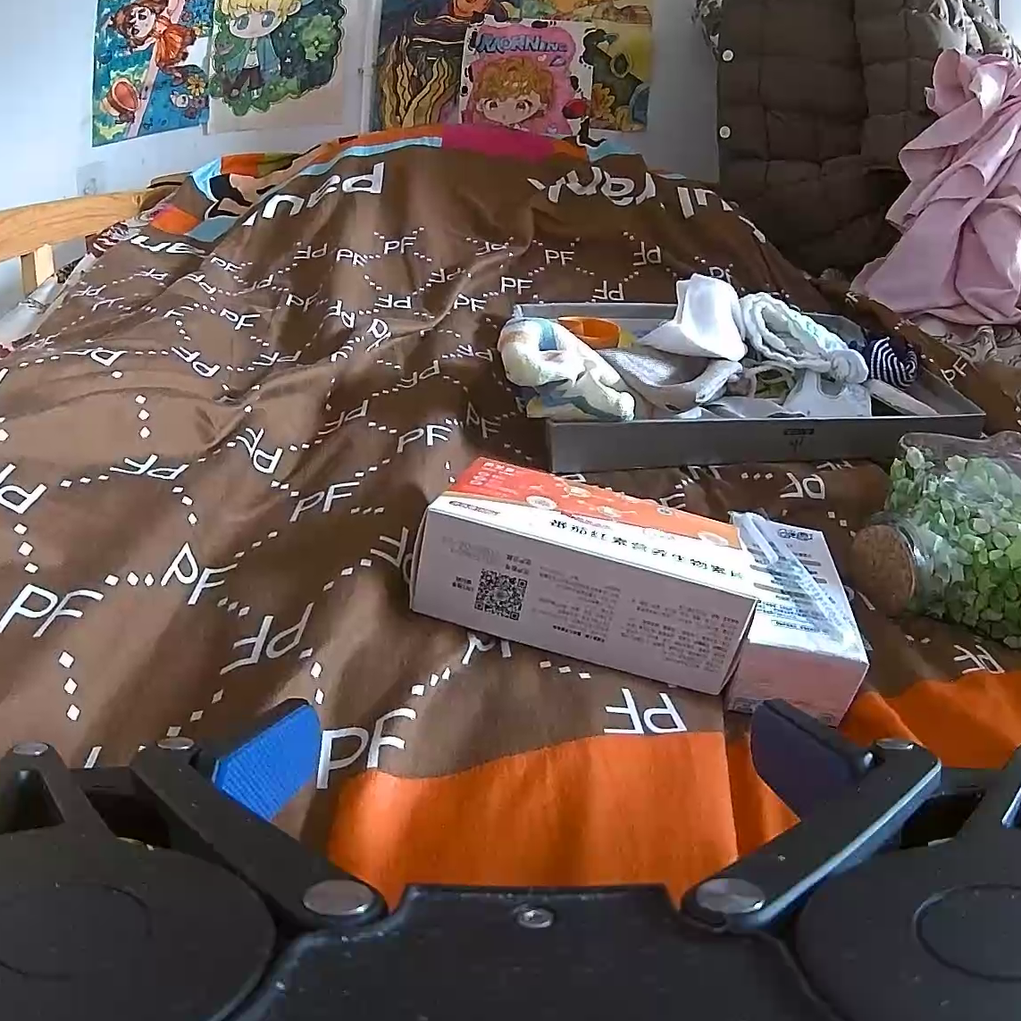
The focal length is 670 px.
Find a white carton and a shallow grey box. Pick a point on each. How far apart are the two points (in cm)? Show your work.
White carton: pixel (525, 555), depth ≈ 24.4 cm
Shallow grey box: pixel (580, 447), depth ≈ 41.4 cm
Difference across the image ≈ 7.2 cm
Depth difference = 41.4 − 24.4 = 17.0 cm
Straight-line distance = √(difference across the image² + depth difference²) = √(7.2² + 17.0²) = 18.5 cm
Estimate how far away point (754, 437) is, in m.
0.418
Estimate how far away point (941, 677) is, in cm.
25.2
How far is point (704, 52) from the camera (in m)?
1.039
